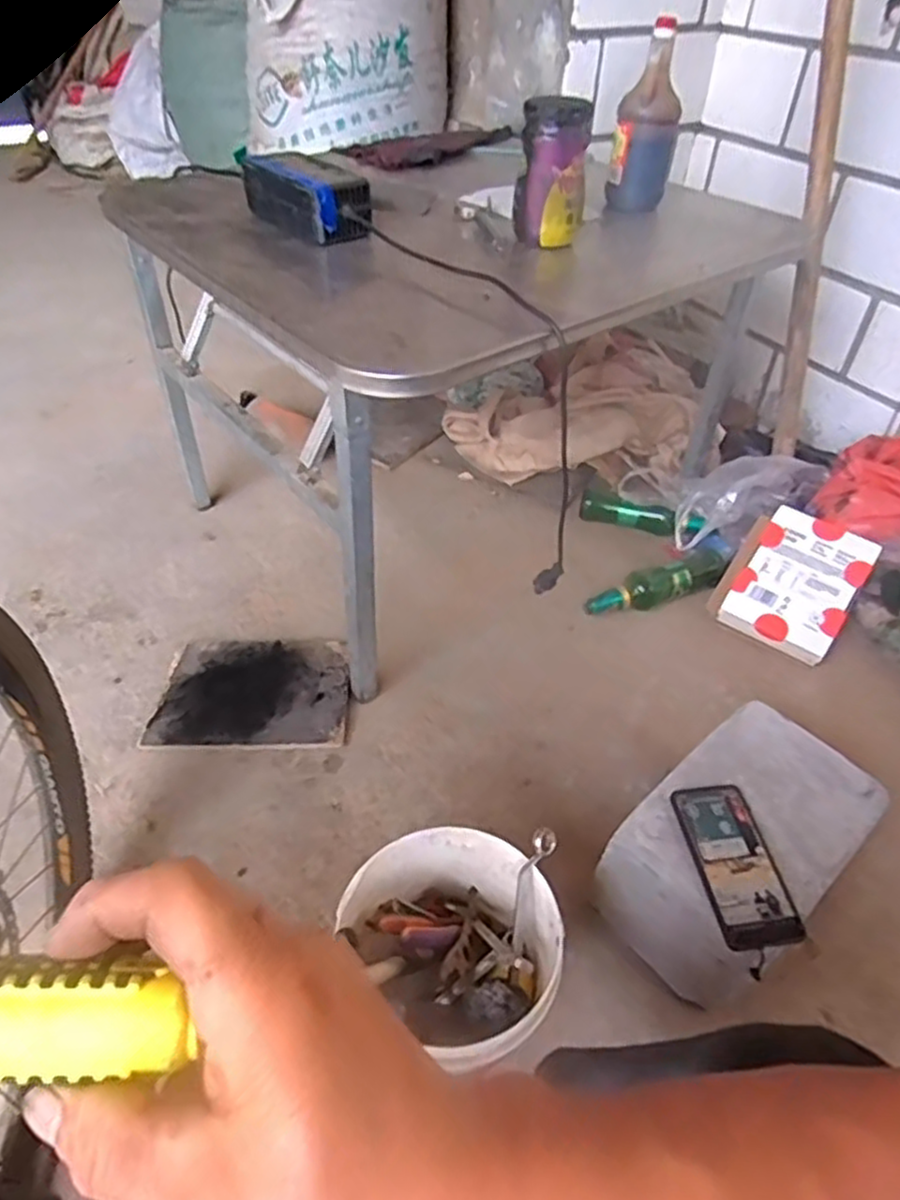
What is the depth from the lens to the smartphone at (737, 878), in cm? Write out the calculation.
Edges: (705, 786), (773, 948)
True size across the view: about 17.5 cm
Apparent size = sqrt((773 - 705)^2 + (948 - 786)^2) = 176 px
Focal length: about 710 px
Depth = focal length * true size / apparent size = 710 * 17.5 / 176 = 70.6 cm
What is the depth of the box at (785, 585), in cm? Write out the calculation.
Edges: (823, 521), (762, 644)
True size across the view: about 23.2 cm
Apparent size = sqrt((823 - 762)^2 + (644 - 521)^2) = 137 px
Depth = focal length * true size / apparent size = 710 * 23.2 / 137 = 120.2 cm
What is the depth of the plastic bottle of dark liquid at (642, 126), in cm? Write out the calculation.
Edges: (665, 13), (632, 213)
True size across the view: about 27.3 cm
Apparent size = sqrt((665 - 632)^2 + (213 - 13)^2) = 203 px
Depth = focal length * true size / apparent size = 710 * 27.3 / 203 = 95.5 cm
